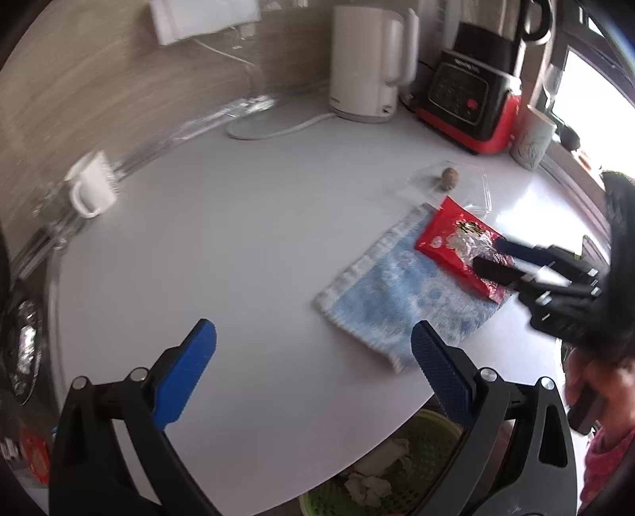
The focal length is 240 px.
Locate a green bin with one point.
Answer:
[396, 476]

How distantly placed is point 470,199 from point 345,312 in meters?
0.262

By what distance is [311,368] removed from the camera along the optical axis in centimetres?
19.1

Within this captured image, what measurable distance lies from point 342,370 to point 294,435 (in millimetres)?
69

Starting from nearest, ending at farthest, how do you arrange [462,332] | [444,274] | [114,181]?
[462,332], [444,274], [114,181]

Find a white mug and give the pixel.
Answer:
[89,191]

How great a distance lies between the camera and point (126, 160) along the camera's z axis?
360mm

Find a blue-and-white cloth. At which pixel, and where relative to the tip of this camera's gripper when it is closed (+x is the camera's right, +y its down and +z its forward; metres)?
(396, 293), offset (0.081, -0.001, 0.096)

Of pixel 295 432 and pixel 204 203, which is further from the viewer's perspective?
pixel 204 203

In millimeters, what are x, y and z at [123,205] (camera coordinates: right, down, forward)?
(-326, -92, 318)

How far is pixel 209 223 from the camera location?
11.19 inches

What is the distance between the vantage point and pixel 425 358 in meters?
0.093

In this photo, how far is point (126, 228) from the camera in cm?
28.9

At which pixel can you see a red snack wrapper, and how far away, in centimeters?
(456,242), 23.8 centimeters

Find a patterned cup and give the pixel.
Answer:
[531, 138]

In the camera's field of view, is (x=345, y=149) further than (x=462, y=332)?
Yes

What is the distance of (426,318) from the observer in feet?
0.691

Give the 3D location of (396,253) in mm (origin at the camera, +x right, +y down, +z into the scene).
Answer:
(89, -6, 252)

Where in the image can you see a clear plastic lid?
(449, 186)

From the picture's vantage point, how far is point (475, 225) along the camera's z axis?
0.244m

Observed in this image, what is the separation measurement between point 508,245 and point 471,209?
0.140 meters

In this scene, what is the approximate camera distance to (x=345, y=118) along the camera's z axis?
1.424 feet

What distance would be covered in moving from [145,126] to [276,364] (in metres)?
0.486
